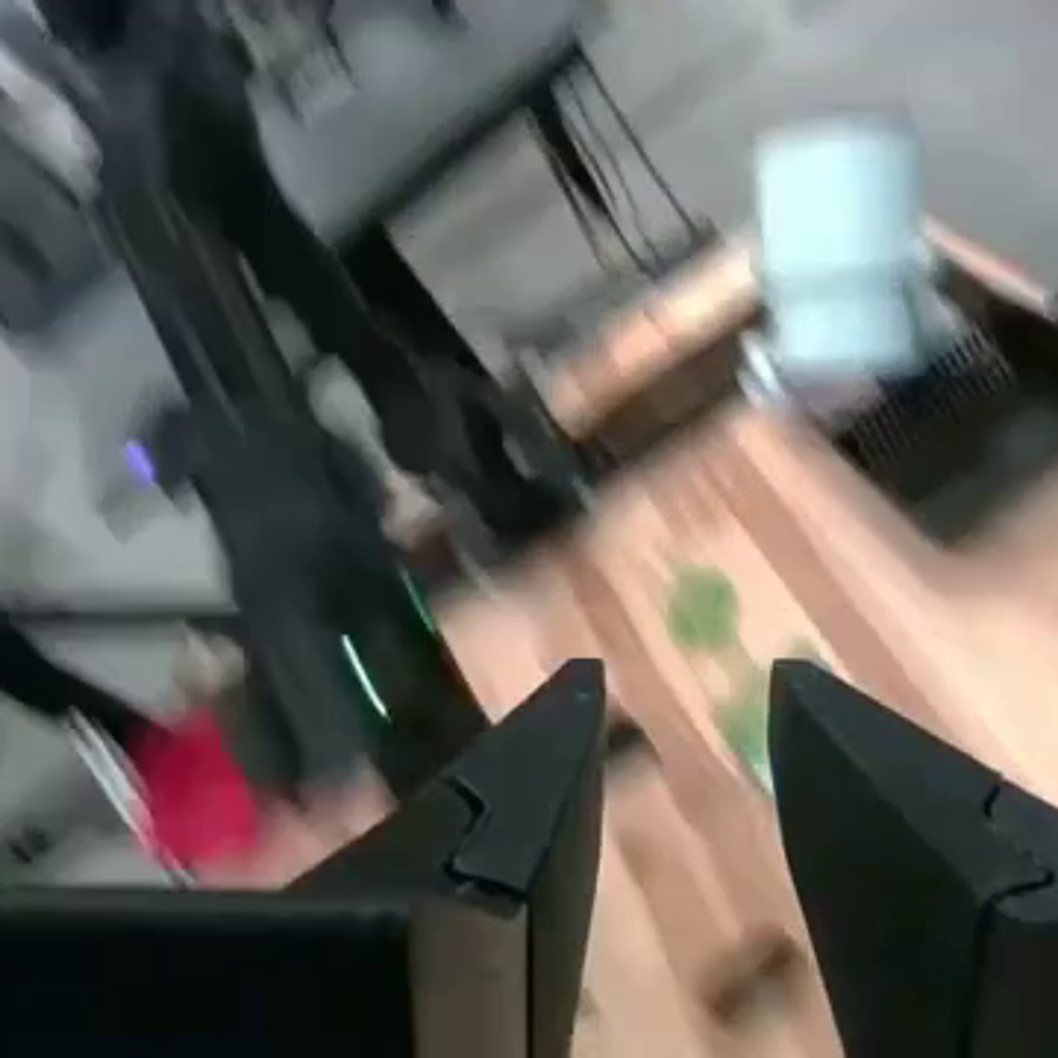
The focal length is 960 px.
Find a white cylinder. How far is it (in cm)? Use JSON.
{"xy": [836, 166], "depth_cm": 57.7}
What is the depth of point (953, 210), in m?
2.042
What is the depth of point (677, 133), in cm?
277.8
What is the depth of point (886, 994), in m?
0.073
